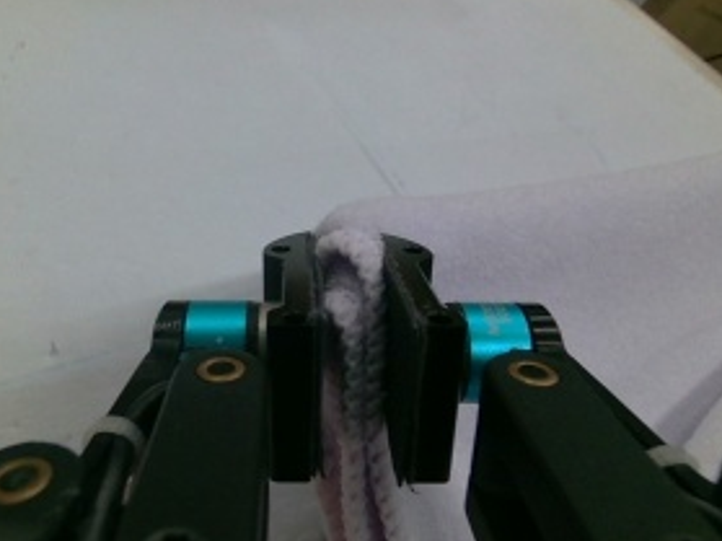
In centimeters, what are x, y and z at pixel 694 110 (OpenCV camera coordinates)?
(20.4, -10.0, 37.2)

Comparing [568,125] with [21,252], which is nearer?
[21,252]

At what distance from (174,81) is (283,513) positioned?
0.478 ft

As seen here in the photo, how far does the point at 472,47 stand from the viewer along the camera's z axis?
0.986 feet

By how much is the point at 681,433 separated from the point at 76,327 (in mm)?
181

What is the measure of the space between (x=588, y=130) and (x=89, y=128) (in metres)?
0.239

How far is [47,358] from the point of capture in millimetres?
118

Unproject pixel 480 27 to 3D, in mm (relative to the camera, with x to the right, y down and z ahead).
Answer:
(65, -136, 319)

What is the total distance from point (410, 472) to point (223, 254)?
91mm

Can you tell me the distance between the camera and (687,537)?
5.2cm

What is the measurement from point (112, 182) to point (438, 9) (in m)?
0.230

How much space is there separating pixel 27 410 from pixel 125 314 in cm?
3.1

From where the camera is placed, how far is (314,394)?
8.0 centimetres

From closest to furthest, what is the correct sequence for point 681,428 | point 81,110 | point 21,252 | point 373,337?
point 373,337
point 21,252
point 81,110
point 681,428

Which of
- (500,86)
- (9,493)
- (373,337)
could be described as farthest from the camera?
(500,86)

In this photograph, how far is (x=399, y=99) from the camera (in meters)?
0.241

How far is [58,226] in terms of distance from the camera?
0.138 meters

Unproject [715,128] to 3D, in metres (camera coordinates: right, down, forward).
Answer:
(0.213, -0.087, 0.367)

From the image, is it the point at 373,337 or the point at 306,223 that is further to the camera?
the point at 306,223

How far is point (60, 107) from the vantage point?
16.1cm

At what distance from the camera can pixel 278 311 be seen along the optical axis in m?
0.080

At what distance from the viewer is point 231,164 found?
178mm
